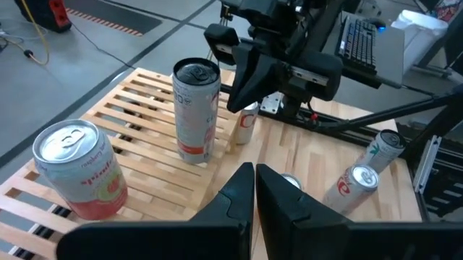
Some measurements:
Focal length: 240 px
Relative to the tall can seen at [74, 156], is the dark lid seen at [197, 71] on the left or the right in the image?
right
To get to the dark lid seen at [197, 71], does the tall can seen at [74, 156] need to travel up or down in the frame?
up
